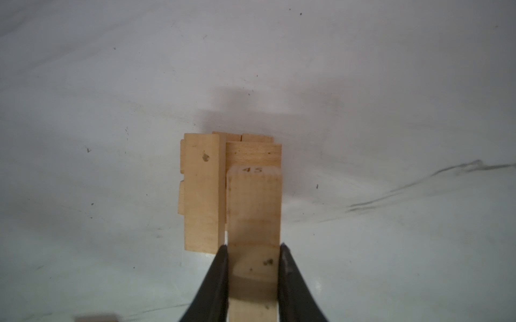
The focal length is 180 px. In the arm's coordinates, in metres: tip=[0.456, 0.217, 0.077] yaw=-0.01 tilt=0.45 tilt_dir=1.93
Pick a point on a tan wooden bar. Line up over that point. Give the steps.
Tan wooden bar: at (254, 212)
Going straight down, the gripper lands at: (249, 255)
Gap right in the picture ≈ 0.004 m
Gap up in the picture ≈ 0.026 m
Picture right, in the arm's axes = (cos(yaw), sin(yaw)) = (cos(-0.01), sin(-0.01)) = (1.000, -0.010)
Picture up, in the arm's axes = (-sin(yaw), cos(yaw)) = (0.010, 1.000)
Move = gap right × picture right + gap up × picture up = 0.004 × (1.000, -0.010) + 0.026 × (0.010, 1.000) = (0.004, 0.026) m
Target = tip + move = (0.456, 0.217) + (0.004, 0.026) = (0.460, 0.243) m
Distance to move = √(0.004² + 0.026²) = 0.026 m
Lined up before the move (within 0.02 m)? 0.026 ≥ 0.02, so no
